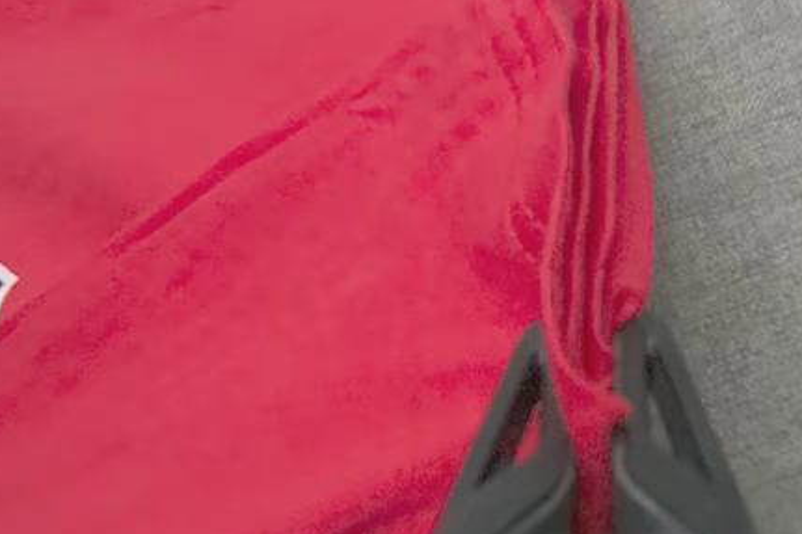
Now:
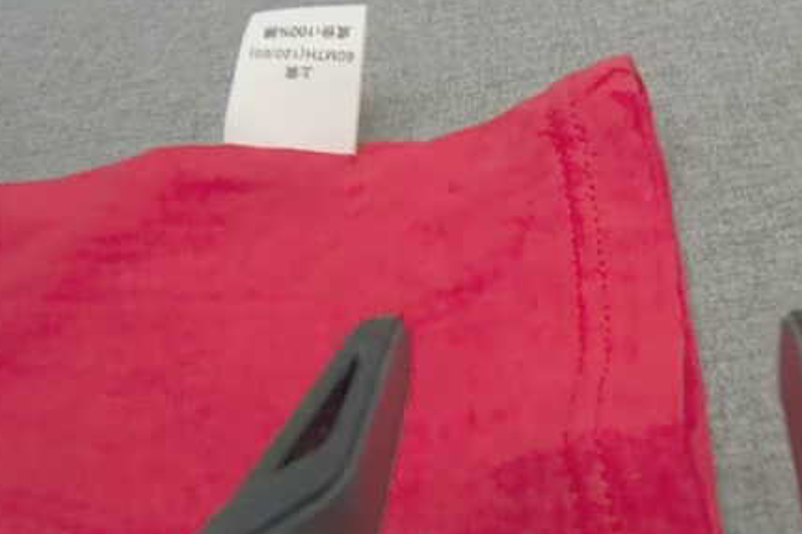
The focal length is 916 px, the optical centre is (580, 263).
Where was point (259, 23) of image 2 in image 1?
out of view
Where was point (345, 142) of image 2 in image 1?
out of view
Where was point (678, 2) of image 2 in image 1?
out of view
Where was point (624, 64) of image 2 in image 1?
out of view
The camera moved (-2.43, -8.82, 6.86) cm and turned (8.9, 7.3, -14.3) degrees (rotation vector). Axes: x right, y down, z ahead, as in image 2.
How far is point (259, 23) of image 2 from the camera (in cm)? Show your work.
Same point in image 1: out of view, so can't triangulate
Estimated depth ≈ 18.7 cm
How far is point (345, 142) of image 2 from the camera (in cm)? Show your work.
Same point in image 1: out of view, so can't triangulate
Estimated depth ≈ 18.3 cm
